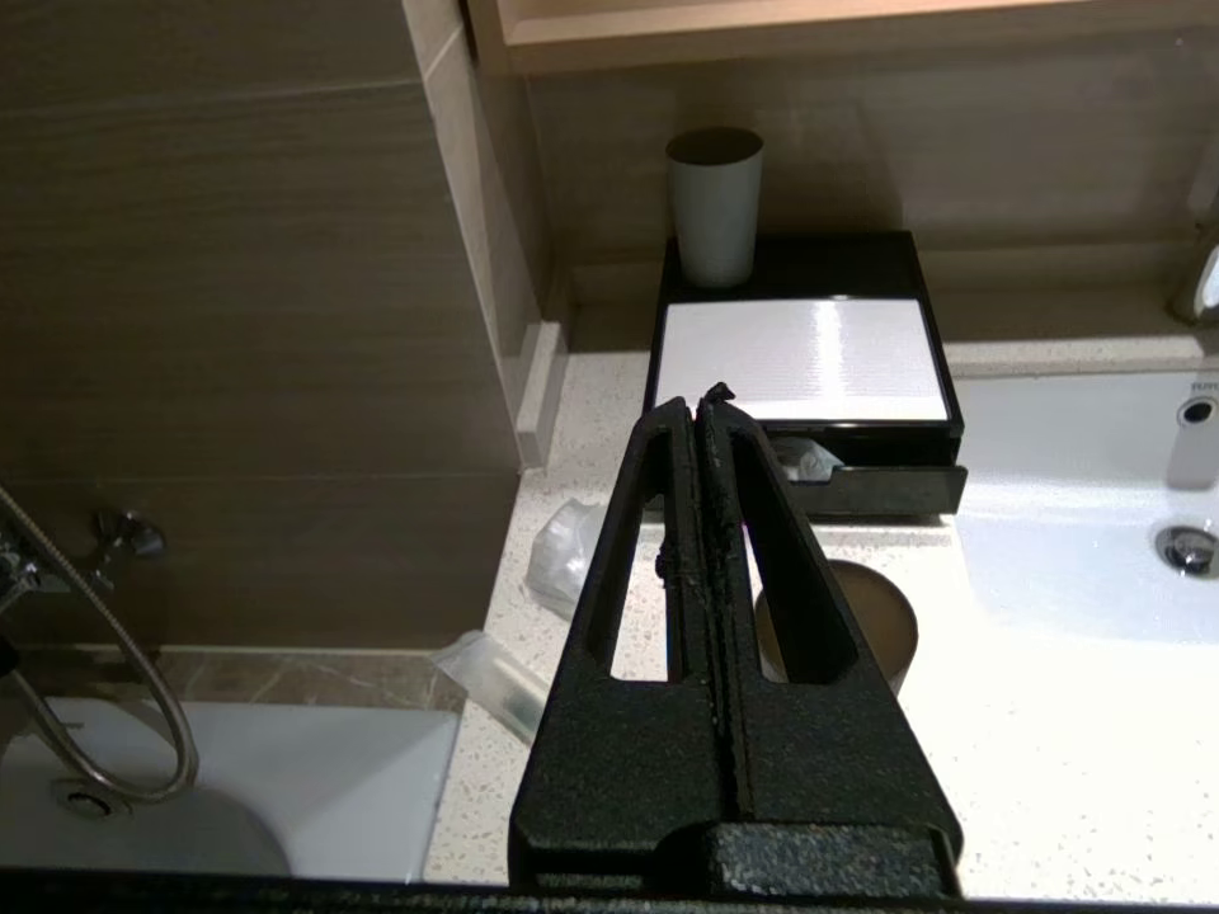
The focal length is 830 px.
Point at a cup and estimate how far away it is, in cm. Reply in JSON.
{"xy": [711, 154], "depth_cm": 64.9}
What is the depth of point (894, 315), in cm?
62.9
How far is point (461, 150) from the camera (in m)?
0.49
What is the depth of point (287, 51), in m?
0.43
